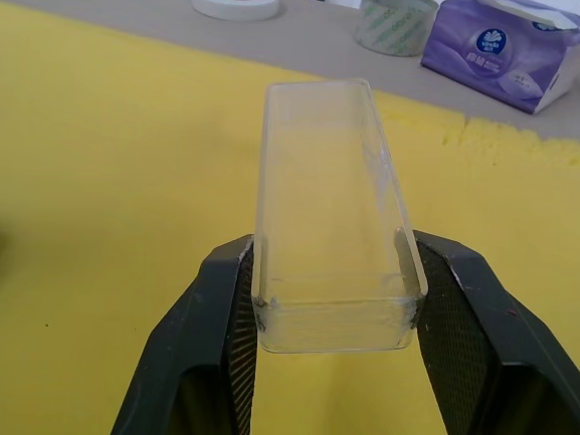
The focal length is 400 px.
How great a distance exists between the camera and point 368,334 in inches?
3.45

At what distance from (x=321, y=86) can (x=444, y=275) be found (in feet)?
0.32

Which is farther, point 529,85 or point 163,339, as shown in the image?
point 529,85

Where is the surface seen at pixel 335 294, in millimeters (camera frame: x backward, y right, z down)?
(-83, 10, 16)

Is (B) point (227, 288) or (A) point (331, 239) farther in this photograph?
(A) point (331, 239)

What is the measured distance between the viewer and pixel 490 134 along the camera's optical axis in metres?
0.28

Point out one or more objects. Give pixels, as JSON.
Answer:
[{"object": "clear cover", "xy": [331, 209]}]

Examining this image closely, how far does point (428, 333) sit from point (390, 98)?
0.25 meters

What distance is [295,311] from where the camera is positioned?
0.270ft

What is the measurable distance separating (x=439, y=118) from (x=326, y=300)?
0.807 feet

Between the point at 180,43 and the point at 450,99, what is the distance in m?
0.24

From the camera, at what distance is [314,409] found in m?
0.12

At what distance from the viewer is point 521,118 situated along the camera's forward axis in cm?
31.9

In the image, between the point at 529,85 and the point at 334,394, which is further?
the point at 529,85

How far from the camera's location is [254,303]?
3.20 inches

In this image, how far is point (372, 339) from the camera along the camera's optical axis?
0.09 meters

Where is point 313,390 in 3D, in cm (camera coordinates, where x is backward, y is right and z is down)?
(-12.7, 0.8, 5.6)

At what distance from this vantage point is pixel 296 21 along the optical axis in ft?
1.42
